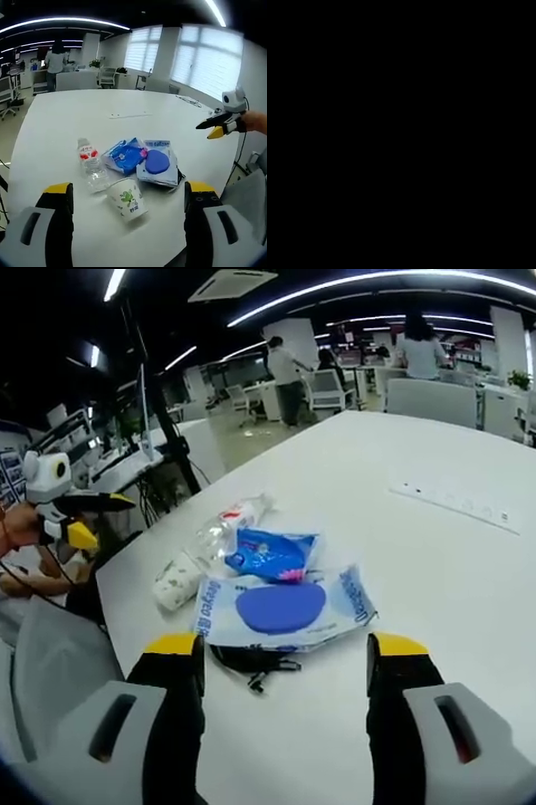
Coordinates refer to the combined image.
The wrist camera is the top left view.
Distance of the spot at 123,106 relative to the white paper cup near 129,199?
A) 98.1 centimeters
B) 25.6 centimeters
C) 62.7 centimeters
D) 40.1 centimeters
C)
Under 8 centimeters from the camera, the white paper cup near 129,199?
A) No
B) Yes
A)
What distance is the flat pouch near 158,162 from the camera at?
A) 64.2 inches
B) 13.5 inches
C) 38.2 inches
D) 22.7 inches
B)
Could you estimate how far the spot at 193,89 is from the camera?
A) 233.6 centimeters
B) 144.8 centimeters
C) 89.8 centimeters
A)
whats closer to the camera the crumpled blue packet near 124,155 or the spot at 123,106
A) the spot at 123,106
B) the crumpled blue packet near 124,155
B)
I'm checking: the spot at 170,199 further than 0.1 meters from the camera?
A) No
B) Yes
B)
